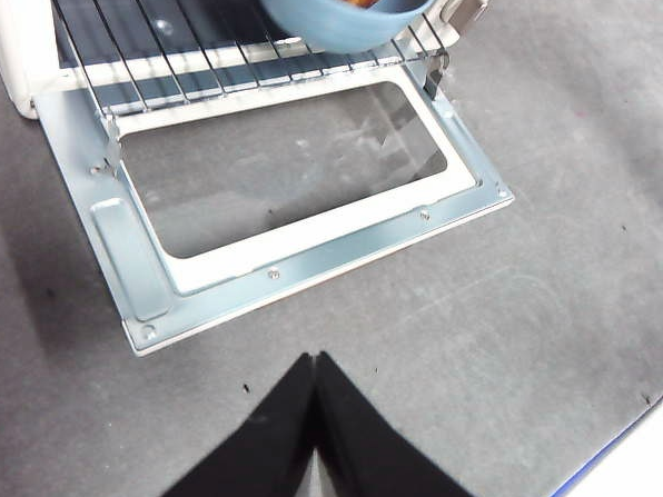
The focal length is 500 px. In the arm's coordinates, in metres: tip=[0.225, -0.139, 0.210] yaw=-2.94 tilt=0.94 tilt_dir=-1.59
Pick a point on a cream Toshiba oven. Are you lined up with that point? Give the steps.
Cream Toshiba oven: at (241, 162)
Going straight down, the gripper lands at: (217, 474)
Error right in the image ~ -0.004 m
Error up in the image ~ 0.210 m
Image right, in the arm's axes = (cos(yaw), sin(yaw)) = (cos(-2.94), sin(-2.94)) = (-0.980, -0.200)
Image up, in the arm's axes = (-sin(yaw), cos(yaw)) = (0.200, -0.980)
Move = error right * image right + error up * image up = -0.004 * (-0.980, -0.200) + 0.210 * (0.200, -0.980) = (0.046, -0.205) m
Goal = tip + move = (0.225, -0.139) + (0.046, -0.205) = (0.271, -0.344) m
Length of the move = sqrt(0.046**2 + (-0.205)**2) = 0.210 m
Lined up (within 0.02 m)? 0.210 >= 0.02, so no
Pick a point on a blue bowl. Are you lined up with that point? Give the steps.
Blue bowl: at (330, 23)
Going straight down, the gripper lands at: (217, 474)
Error right in the image ~ 0.029 m
Error up in the image ~ 0.234 m
Image right, in the arm's axes = (cos(yaw), sin(yaw)) = (cos(-2.94), sin(-2.94)) = (-0.980, -0.200)
Image up, in the arm's axes = (-sin(yaw), cos(yaw)) = (0.200, -0.980)
Move = error right * image right + error up * image up = 0.029 * (-0.980, -0.200) + 0.234 * (0.200, -0.980) = (0.018, -0.235) m
Goal = tip + move = (0.225, -0.139) + (0.018, -0.235) = (0.243, -0.374) m
Length of the move = sqrt(0.018**2 + (-0.235)**2) = 0.236 m
Lined up (within 0.02 m)? 0.236 >= 0.02, so no
